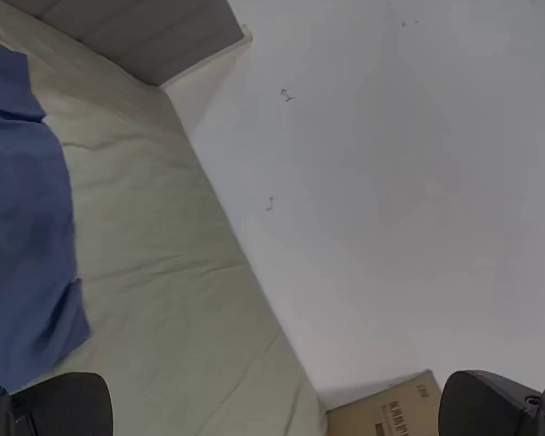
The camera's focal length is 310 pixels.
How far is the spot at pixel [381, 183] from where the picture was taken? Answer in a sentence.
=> The spot at pixel [381, 183] is at a depth of 106 cm.
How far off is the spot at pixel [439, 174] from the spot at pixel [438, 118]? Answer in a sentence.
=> The spot at pixel [438, 118] and the spot at pixel [439, 174] sit about 21 cm from each other.
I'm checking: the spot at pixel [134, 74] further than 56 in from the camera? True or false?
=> False.
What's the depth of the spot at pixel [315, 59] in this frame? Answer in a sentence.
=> From where the picture was taken, the spot at pixel [315, 59] is about 104 cm away.
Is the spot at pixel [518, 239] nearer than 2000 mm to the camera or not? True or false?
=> True.
